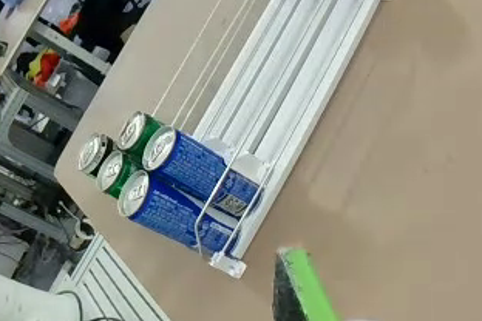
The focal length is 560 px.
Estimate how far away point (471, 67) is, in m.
0.47
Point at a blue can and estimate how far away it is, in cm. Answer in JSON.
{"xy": [153, 204], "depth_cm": 55.9}
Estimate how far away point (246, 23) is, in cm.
85.2
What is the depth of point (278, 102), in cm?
68.1
